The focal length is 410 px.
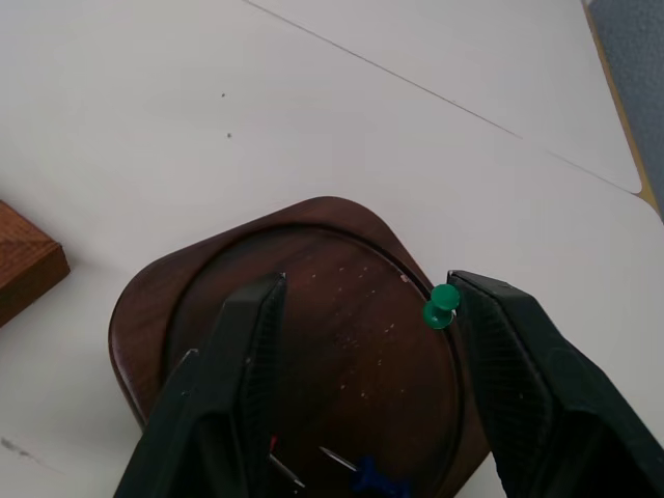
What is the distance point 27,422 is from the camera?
88 mm

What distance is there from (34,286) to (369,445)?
95 mm

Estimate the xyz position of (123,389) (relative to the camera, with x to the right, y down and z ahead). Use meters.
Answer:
(-0.044, 0.031, 0.088)

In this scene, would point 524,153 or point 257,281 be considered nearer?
point 257,281

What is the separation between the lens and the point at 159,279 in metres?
0.102

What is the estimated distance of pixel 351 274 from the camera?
13.0cm

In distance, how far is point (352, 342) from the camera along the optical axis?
0.119 meters

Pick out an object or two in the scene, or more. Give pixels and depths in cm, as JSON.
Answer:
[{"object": "green pin", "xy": [441, 307], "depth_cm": 10.4}, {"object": "tray", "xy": [156, 311], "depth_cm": 9.8}, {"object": "blue pin", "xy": [376, 479], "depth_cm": 10.6}]

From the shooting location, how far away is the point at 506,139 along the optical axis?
23.1cm

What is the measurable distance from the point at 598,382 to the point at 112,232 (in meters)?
0.119

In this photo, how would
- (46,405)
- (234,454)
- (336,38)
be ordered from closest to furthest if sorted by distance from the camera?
(234,454) < (46,405) < (336,38)

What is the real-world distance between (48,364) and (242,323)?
0.055 metres

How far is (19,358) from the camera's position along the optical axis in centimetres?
9.3

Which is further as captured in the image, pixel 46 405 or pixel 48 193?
pixel 48 193

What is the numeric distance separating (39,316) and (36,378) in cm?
1.5

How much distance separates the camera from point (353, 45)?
21.6 cm

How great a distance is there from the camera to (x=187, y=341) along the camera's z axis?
0.318 ft

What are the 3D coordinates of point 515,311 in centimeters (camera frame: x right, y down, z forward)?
(3.4, 1.2, 7.3)
